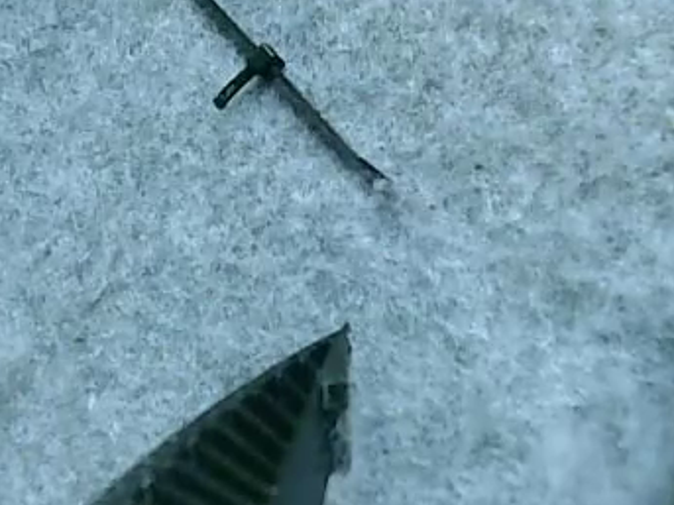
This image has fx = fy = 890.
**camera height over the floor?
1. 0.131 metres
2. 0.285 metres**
1.

